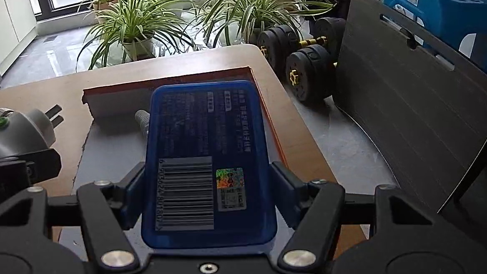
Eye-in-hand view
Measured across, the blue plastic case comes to 5.1 cm.
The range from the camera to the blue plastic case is 12.5 cm.
